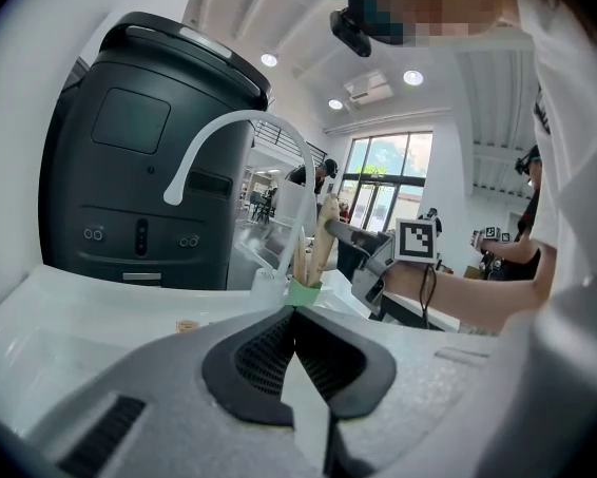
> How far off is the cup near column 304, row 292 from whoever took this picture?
Approximately 304 millimetres.
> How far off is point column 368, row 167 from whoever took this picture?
Approximately 5137 millimetres.
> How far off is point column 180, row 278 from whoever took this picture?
Approximately 377 millimetres.
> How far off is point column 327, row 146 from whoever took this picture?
Approximately 6064 millimetres.
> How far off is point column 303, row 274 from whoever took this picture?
Approximately 316 millimetres.
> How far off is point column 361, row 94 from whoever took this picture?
Approximately 3383 millimetres.
